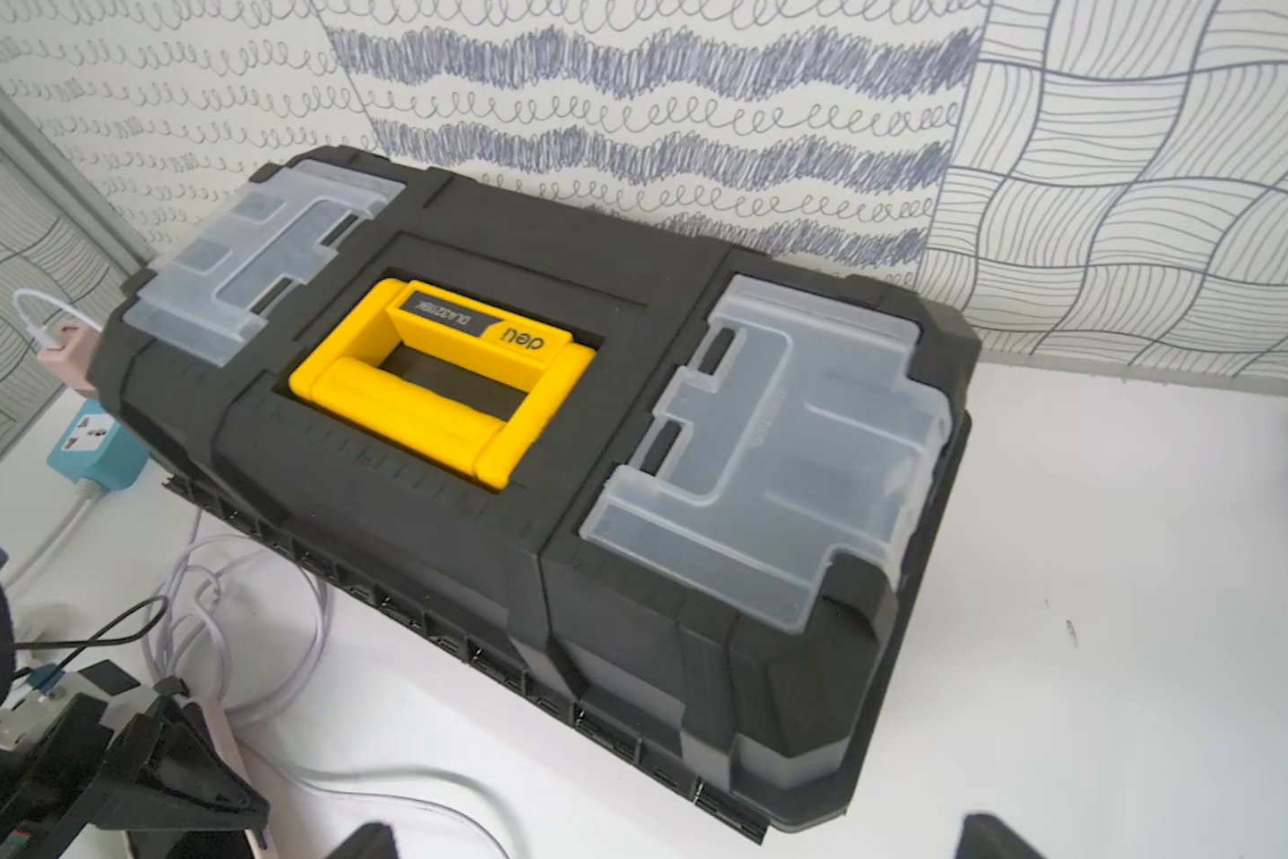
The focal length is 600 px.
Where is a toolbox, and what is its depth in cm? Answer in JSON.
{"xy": [605, 439], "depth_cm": 22.4}
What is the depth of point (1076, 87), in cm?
32.4
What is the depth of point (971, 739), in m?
0.340
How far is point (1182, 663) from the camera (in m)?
0.342
